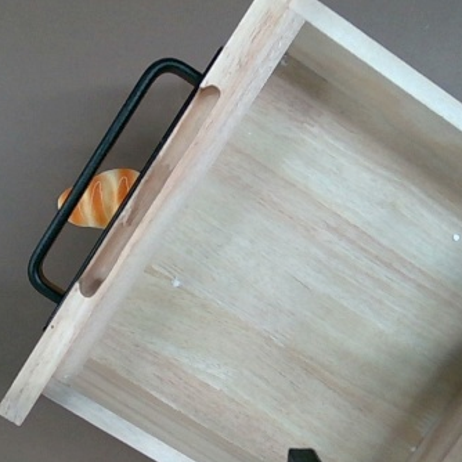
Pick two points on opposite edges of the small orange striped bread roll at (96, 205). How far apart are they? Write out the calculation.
Actual size ≈ 7.1 cm
Edge pixels: (84, 226), (120, 169)
Size in pixels = √((120 - 84)² + (226 - 169)²) = 67 px
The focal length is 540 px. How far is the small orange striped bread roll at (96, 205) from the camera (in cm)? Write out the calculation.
Depth = focal length · actual size / size in pixels = 540 · 7.1 / 67 = 57.2 cm
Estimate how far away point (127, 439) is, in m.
0.34
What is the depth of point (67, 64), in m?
0.56
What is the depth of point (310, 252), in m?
0.40
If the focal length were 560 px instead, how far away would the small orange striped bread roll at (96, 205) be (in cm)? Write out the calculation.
Depth = focal length · actual size / size in pixels = 560 · 7.1 / 67 = 59.3 cm
